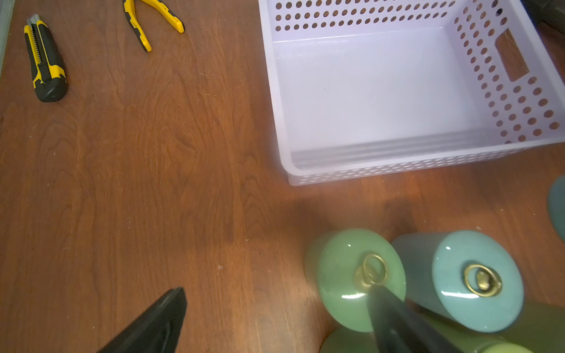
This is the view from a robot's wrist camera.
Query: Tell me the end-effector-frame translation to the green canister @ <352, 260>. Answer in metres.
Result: Right by 0.062 m, down by 0.045 m, forward by 0.059 m
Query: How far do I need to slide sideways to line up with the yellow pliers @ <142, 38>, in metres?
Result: Left by 0.214 m
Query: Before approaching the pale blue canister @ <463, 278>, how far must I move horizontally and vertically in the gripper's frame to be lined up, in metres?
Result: Right by 0.158 m, down by 0.058 m
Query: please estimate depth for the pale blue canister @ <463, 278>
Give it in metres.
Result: 0.168 m
